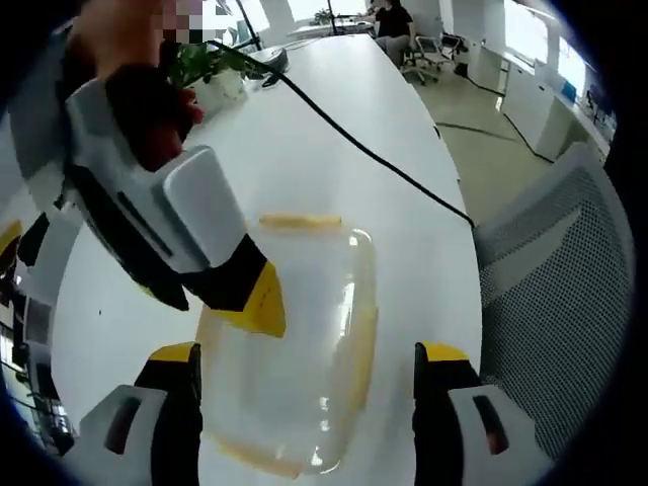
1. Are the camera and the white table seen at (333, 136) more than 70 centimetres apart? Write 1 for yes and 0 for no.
0
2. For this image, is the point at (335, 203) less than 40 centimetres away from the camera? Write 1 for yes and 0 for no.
1
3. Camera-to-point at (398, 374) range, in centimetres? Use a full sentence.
The depth at the point at (398, 374) is 15.6 centimetres.
